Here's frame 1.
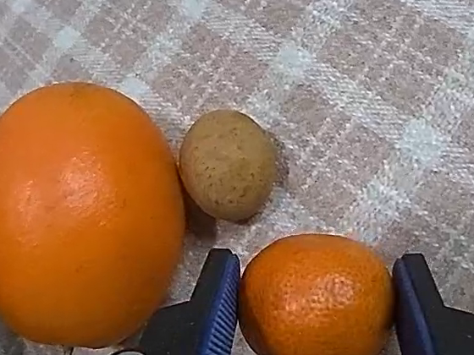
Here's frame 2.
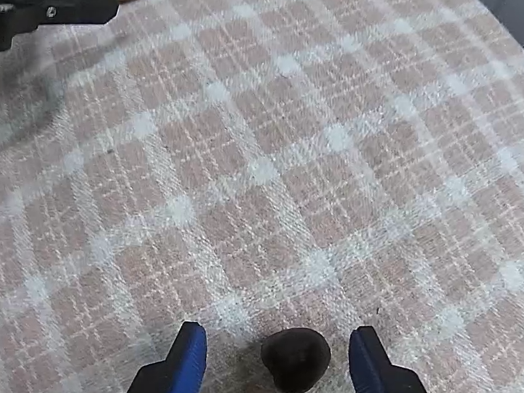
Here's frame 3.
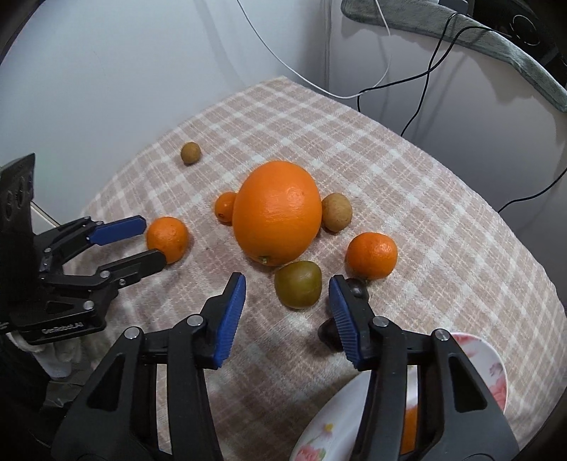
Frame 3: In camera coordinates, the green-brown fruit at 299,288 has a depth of 13.5 centimetres.
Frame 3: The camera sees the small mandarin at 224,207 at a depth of 18.0 centimetres.
